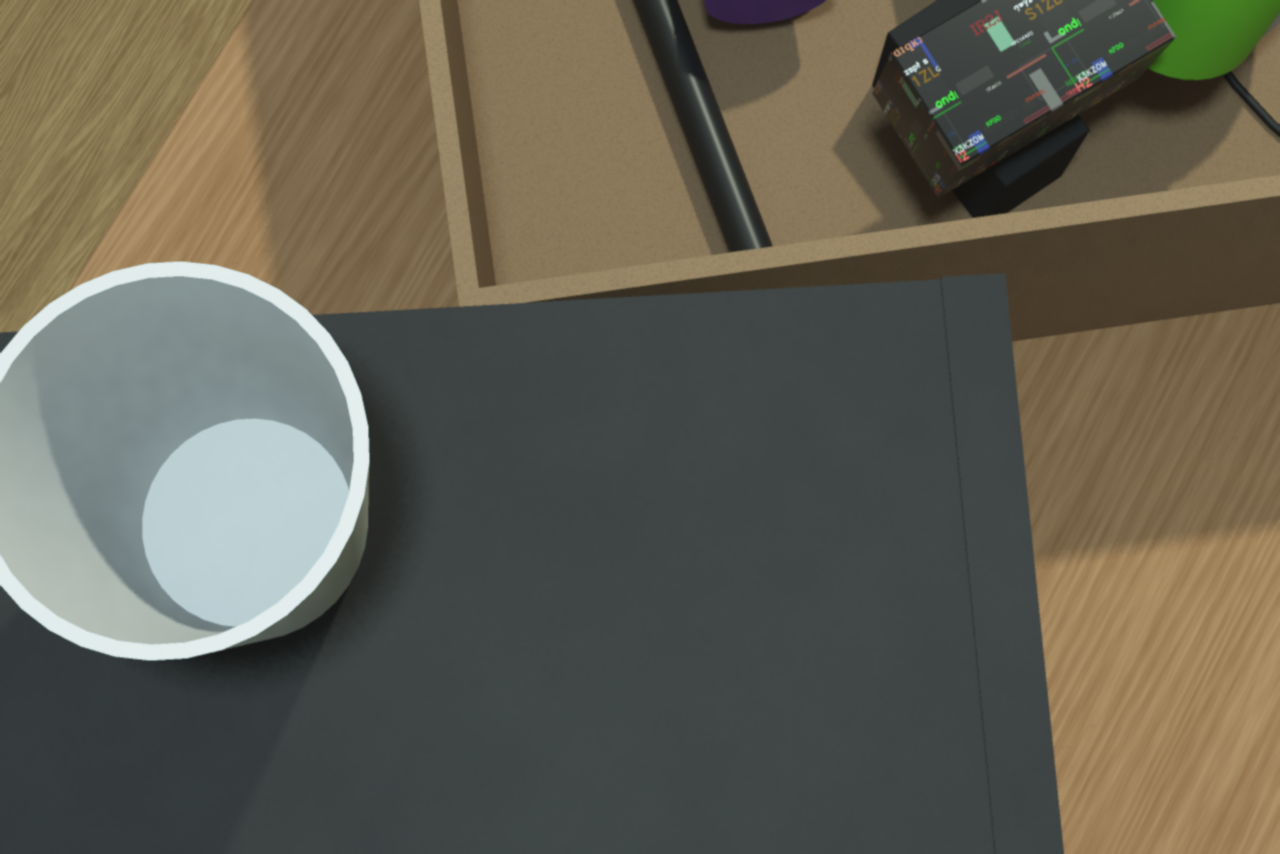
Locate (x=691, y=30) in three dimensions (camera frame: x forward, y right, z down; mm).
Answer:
(1142, 31, -236)

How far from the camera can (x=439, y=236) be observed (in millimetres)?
1119

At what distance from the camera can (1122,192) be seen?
44.10 inches

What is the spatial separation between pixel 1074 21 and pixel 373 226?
417 mm

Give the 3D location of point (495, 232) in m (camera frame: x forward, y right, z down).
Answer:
(1.116, -0.084, -0.113)

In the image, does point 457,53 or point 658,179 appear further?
point 658,179

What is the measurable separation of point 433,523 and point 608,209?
2.198ft

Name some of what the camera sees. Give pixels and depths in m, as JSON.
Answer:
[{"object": "cup", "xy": [178, 464], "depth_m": 0.466}]

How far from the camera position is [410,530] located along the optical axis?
1.530ft

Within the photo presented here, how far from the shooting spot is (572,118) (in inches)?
44.52

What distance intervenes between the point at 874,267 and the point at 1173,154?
30.6 centimetres

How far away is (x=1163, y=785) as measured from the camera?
105.2 cm

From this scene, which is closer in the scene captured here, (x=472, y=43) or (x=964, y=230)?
(x=964, y=230)

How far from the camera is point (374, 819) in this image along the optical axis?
0.452 metres

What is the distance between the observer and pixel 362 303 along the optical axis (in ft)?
3.644

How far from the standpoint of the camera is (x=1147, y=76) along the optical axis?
1135 mm

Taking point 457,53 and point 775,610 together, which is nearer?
point 775,610

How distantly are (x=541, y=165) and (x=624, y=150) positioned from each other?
0.162 feet
